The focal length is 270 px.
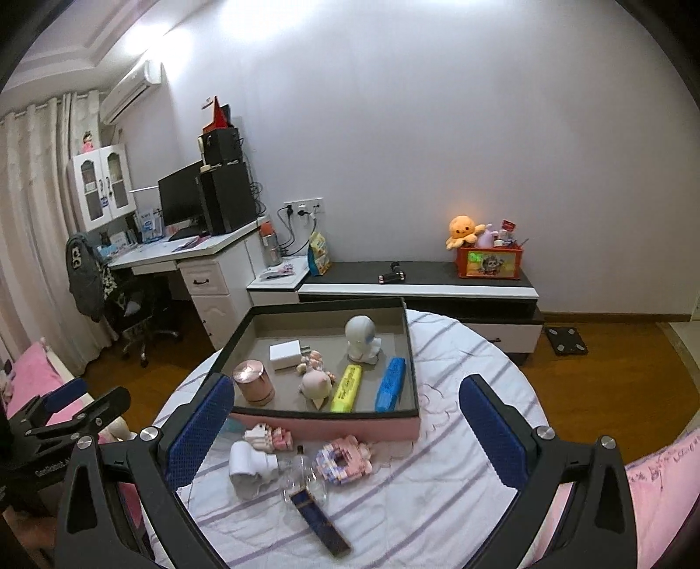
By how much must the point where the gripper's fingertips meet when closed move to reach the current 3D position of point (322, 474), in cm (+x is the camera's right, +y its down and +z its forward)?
(-2.5, 14.5, 11.0)

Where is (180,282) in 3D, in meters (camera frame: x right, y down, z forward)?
(-1.480, -0.159, 2.106)

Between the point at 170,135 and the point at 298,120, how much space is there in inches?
42.67

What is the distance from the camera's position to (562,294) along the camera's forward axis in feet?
4.244

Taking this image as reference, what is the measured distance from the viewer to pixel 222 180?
3.991 feet

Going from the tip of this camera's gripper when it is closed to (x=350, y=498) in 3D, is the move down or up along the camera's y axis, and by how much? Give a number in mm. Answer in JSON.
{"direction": "down", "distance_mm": 167}

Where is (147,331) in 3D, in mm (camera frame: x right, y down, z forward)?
(-1543, 245, 1691)

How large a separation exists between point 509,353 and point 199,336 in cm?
202.4

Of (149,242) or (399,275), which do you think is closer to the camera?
(399,275)

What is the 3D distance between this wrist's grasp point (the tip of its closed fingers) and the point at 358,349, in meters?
0.260

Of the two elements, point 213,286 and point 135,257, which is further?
point 135,257

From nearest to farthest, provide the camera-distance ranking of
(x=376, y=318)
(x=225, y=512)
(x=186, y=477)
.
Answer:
1. (x=186, y=477)
2. (x=225, y=512)
3. (x=376, y=318)

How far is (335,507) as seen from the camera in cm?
21.5

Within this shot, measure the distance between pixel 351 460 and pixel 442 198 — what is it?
4.382ft

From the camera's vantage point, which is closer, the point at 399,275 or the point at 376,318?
the point at 376,318

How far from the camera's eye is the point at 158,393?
4.278ft

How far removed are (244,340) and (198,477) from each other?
9.93 inches

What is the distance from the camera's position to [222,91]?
47.10 inches

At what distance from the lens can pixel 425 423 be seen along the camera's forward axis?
0.292 metres

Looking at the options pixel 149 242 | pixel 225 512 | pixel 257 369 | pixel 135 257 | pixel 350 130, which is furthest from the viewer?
pixel 149 242

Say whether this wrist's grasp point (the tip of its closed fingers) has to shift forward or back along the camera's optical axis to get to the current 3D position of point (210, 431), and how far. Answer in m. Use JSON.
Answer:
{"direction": "back", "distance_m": 0.046}

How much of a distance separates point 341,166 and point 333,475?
1.409m

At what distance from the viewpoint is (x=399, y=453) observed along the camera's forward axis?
264 mm

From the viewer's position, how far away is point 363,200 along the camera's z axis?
1390 millimetres

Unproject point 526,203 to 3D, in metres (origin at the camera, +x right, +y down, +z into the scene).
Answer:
(0.974, -0.519, 1.139)

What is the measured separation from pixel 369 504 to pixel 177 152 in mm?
2202

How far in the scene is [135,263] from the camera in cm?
134.8
